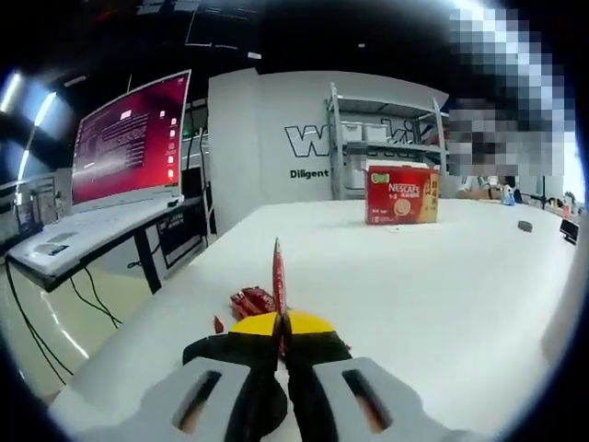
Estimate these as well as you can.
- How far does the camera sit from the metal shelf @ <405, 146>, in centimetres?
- 190.8 cm
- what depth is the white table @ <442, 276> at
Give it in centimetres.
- 22.2 cm
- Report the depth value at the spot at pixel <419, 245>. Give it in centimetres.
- 34.8 cm
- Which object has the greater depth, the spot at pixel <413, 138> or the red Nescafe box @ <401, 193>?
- the spot at pixel <413, 138>
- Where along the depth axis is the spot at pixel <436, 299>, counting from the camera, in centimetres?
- 17.8 cm
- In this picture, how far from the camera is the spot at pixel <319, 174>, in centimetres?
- 266.4 cm
